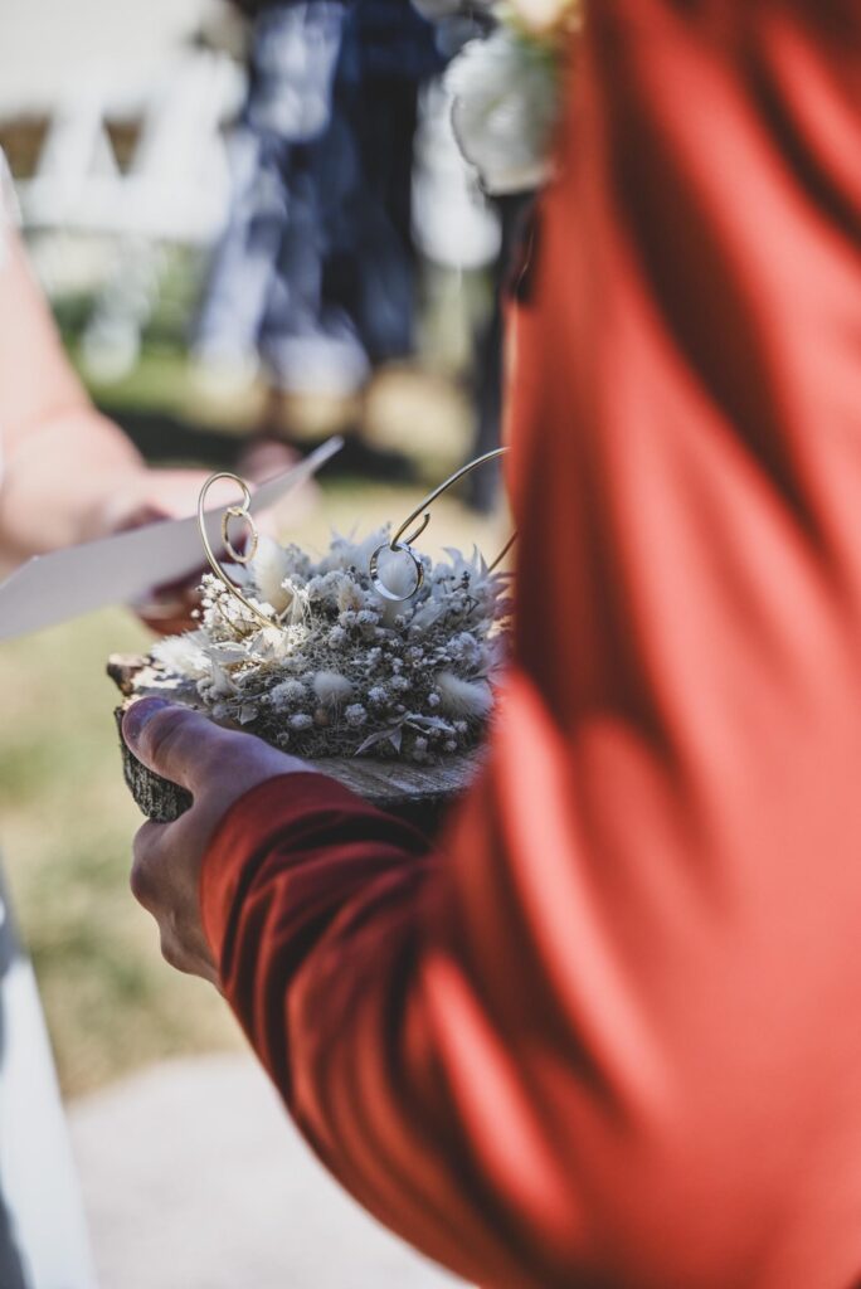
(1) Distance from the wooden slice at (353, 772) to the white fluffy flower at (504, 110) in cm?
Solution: roughly 30 centimetres
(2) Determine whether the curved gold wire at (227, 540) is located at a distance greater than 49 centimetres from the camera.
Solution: yes
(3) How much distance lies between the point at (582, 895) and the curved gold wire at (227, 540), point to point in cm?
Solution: About 41 centimetres apart.
